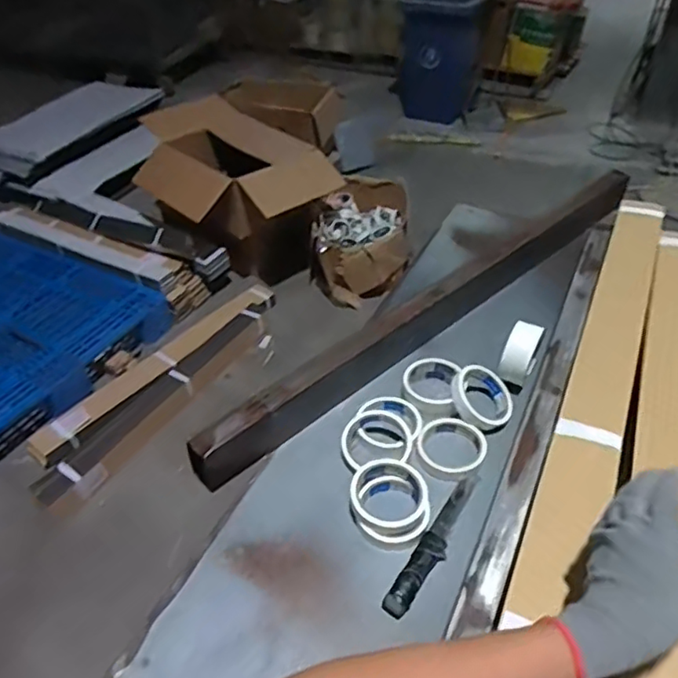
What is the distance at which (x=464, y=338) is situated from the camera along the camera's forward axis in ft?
3.150

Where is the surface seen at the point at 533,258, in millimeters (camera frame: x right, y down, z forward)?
(333, -138, 1013)

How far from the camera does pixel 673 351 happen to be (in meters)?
0.734

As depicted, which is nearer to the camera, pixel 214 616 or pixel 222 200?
pixel 214 616

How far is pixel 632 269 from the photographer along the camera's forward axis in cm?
86.4

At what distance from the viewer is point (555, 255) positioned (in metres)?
1.072

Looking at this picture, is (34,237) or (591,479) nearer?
(591,479)

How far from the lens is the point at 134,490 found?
146.3cm

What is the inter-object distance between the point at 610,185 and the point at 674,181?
147.4cm

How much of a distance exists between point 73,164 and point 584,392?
5.279 feet

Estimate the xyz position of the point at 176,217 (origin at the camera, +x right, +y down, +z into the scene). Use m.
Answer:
(-0.468, -0.350, 1.706)

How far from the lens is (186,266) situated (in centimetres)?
170.8

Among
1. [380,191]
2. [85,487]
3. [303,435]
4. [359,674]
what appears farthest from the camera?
[380,191]

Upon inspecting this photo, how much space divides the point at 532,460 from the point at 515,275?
424 millimetres

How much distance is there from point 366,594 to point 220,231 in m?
1.277

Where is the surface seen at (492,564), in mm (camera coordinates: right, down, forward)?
(151, 222, 581)

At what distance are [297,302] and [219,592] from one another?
1285 millimetres

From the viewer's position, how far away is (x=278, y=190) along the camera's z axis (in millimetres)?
1693

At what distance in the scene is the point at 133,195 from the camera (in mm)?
1975

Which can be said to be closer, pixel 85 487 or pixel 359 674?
pixel 359 674

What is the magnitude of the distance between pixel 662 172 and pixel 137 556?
7.694 feet

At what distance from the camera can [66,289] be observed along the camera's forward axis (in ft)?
5.290

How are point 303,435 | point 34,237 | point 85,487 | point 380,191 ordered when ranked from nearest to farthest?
point 303,435 → point 85,487 → point 34,237 → point 380,191
